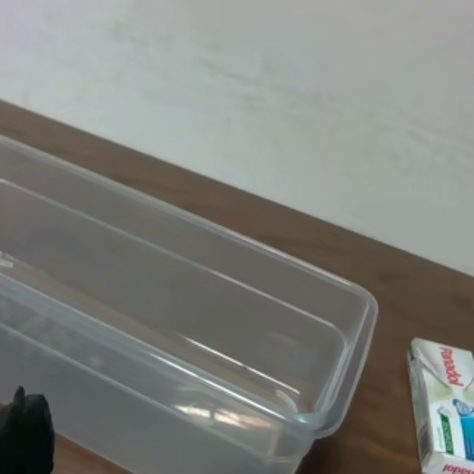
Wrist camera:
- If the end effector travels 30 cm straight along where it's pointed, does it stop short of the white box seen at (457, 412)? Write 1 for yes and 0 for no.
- 0
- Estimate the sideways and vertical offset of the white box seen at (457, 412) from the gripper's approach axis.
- right by 11.8 cm and down by 16.3 cm
